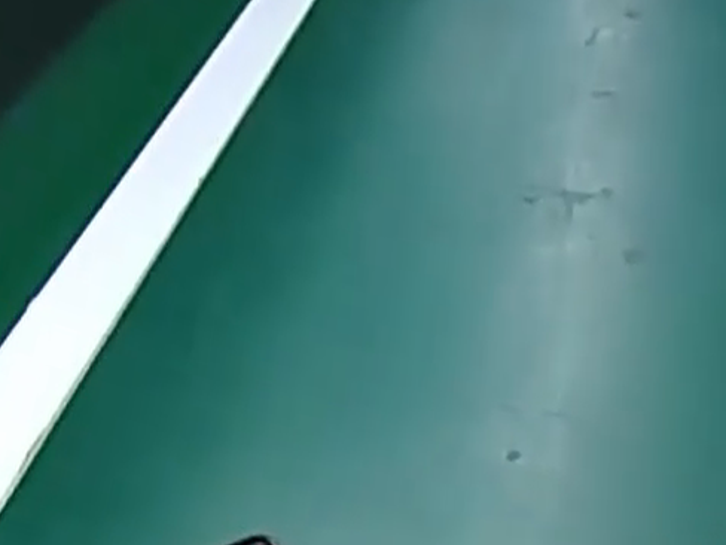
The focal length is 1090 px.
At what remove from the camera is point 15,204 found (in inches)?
45.11

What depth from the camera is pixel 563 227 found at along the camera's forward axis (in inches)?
20.50

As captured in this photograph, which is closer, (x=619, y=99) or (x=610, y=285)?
(x=610, y=285)

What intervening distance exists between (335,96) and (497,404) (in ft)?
0.792

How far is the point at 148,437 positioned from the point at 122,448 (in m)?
0.012

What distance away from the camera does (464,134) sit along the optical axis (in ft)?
1.925

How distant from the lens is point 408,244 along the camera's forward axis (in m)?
0.517

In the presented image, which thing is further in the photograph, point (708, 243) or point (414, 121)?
point (414, 121)

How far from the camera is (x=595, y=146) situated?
1.881ft

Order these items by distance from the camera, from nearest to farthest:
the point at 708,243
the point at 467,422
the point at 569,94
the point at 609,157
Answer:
1. the point at 467,422
2. the point at 708,243
3. the point at 609,157
4. the point at 569,94

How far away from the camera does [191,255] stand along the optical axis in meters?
0.516

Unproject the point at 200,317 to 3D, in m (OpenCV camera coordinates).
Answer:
(-0.070, 0.020, 0.488)

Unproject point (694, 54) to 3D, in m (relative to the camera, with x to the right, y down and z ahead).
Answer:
(0.195, -0.129, 0.624)

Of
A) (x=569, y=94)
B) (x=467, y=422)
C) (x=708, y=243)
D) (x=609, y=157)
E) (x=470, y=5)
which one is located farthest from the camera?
(x=470, y=5)

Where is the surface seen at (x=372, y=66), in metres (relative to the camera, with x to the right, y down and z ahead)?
(0.006, -0.118, 0.626)

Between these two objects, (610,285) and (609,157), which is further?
(609,157)

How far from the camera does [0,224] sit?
1.156 metres

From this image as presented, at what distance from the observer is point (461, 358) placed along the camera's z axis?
0.470 m

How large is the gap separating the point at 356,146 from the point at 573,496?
0.246 meters

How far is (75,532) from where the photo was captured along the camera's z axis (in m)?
0.401

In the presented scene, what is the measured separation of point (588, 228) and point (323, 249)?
0.127m

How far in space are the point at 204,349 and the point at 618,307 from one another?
7.21 inches

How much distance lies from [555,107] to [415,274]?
0.157 metres
